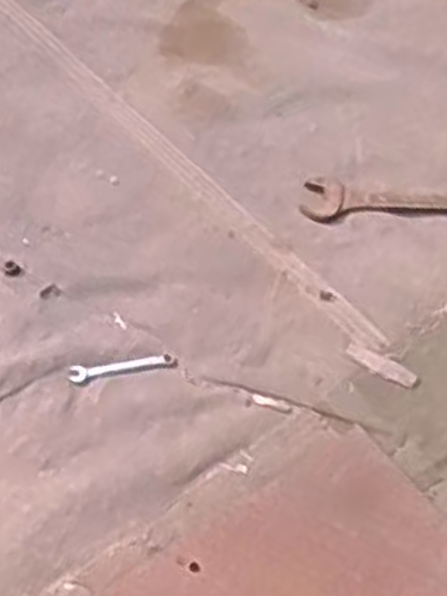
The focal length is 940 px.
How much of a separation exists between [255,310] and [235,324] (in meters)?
0.03

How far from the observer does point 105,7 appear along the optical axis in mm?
1272

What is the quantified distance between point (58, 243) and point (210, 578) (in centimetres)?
42.0

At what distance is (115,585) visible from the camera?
0.82m

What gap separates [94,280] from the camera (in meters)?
1.02

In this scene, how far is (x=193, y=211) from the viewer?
108.1 cm

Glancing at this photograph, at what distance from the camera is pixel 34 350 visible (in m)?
0.96

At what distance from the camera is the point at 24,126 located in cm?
113.1

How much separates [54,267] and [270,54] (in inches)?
16.99

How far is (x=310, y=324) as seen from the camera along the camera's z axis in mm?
1002

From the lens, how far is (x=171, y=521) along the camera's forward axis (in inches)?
33.76

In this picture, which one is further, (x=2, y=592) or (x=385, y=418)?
(x=385, y=418)

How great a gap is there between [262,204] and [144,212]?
0.14m

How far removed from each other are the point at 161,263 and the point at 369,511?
0.35m

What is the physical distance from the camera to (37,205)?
1.07 metres

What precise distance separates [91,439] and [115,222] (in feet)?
0.90

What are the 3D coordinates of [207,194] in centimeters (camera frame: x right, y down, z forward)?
(-2.0, -12.1, 109.7)

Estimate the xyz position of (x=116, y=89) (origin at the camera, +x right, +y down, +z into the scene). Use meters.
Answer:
(-0.136, -0.263, 1.182)

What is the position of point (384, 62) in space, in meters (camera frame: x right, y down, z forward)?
(0.202, -0.301, 1.238)

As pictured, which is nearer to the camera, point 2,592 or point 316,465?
point 2,592
